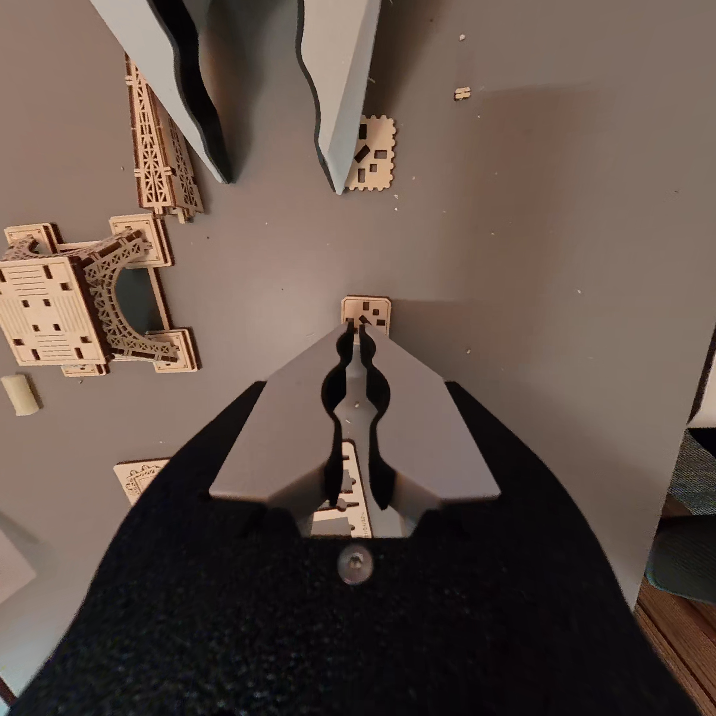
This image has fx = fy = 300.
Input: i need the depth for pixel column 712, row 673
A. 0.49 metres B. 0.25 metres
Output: A. 0.49 metres
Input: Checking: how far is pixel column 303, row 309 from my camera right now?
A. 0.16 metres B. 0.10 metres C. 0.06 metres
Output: A. 0.16 metres
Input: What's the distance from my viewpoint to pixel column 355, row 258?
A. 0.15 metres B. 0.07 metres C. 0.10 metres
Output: A. 0.15 metres
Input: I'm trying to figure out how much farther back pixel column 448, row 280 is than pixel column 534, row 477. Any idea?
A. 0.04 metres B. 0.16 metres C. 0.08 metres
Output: C. 0.08 metres
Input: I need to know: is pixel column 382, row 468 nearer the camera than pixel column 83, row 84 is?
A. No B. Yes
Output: B. Yes
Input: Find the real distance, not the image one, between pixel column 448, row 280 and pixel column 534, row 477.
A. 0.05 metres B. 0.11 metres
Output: B. 0.11 metres
